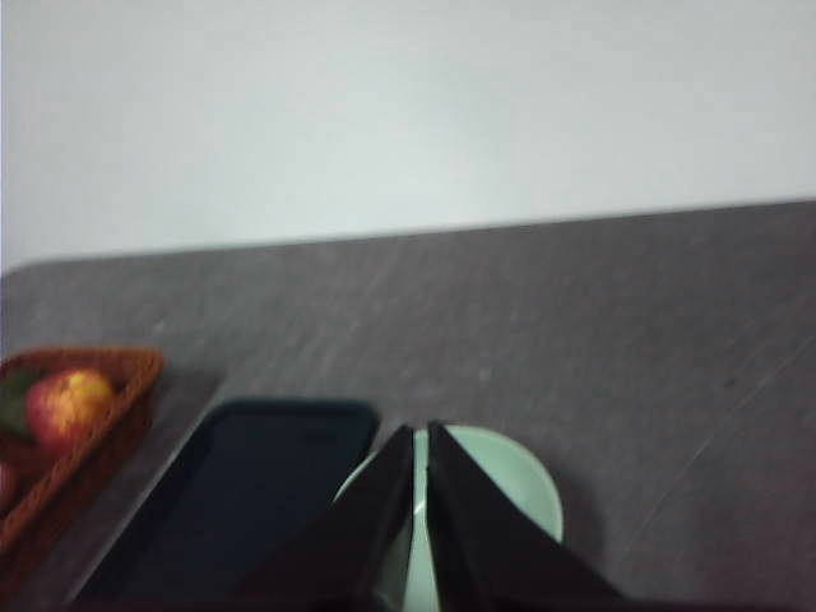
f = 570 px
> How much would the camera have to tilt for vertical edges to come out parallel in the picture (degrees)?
33
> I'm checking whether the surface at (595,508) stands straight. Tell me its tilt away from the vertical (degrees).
90
